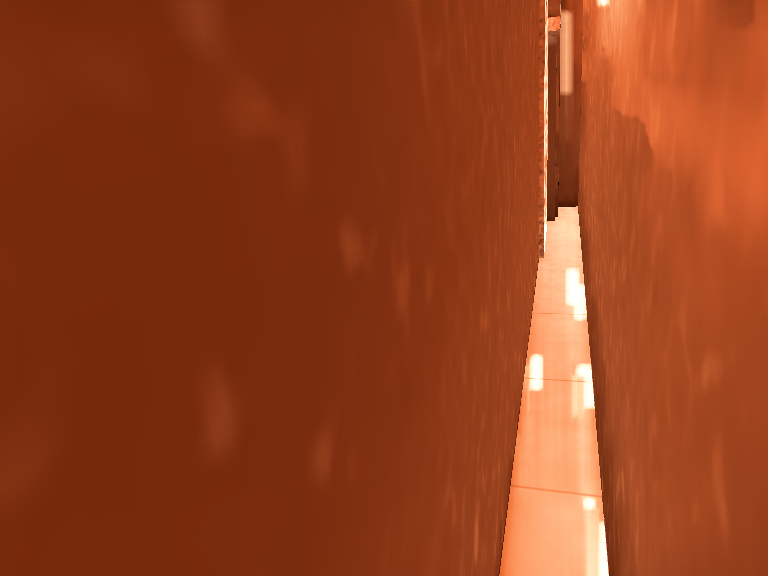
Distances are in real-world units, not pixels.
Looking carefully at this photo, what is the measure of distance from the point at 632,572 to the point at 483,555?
0.871 feet

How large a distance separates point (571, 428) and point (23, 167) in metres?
1.88

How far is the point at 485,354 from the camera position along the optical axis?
3.398 ft

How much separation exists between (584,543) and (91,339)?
149.1 centimetres

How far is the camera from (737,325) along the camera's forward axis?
38.6 cm

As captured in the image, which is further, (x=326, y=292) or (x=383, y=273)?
(x=383, y=273)

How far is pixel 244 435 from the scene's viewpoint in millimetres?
246

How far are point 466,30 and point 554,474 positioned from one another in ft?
4.25

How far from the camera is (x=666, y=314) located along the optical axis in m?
0.65

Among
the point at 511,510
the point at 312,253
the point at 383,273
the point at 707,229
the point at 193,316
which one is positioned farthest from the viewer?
the point at 511,510

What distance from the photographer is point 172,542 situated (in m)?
0.20

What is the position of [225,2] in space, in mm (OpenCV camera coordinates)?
(-65, -117, 228)

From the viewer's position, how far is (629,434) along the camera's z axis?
969 millimetres

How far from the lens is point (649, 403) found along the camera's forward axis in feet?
2.49

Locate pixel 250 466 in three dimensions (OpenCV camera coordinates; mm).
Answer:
(-60, 81, 251)

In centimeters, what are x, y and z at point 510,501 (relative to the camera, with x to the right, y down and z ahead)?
(35.2, 59.3, 154.3)

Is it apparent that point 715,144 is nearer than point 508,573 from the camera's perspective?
Yes

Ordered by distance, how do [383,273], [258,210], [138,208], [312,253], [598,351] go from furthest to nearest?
[598,351], [383,273], [312,253], [258,210], [138,208]

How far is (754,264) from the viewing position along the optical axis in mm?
354

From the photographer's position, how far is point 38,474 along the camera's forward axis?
0.15 metres

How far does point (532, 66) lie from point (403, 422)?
227.7 cm

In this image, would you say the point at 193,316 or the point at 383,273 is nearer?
the point at 193,316

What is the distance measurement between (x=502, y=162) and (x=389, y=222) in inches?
35.44
